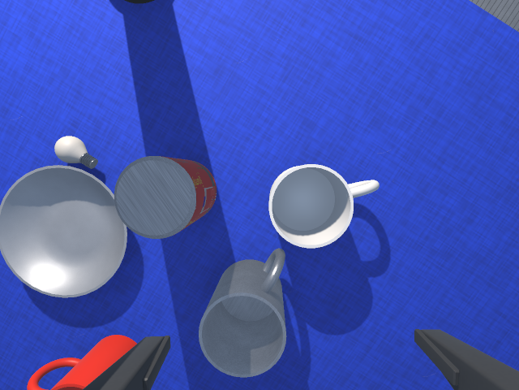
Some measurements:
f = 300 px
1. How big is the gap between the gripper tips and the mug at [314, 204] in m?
Roughly 0.277 m.
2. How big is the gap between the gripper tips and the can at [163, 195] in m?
Roughly 0.197 m.
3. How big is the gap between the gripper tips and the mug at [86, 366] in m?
Roughly 0.337 m.
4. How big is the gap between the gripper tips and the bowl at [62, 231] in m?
Roughly 0.383 m.
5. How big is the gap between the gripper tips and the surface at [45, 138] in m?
Roughly 0.409 m.
